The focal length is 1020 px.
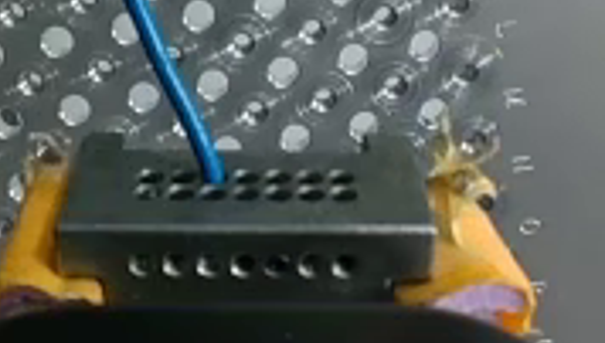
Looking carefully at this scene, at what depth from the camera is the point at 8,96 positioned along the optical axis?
0.31 m

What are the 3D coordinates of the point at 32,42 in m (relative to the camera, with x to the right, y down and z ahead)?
(-0.083, -0.039, 0.308)

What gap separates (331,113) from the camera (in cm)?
31.9

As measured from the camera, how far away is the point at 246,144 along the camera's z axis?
322mm

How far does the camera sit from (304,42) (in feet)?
1.02

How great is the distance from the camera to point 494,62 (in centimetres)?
31.7

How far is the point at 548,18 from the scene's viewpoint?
0.31 metres

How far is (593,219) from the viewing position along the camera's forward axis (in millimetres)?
335

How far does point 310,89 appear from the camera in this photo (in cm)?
31.7

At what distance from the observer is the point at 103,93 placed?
1.031ft
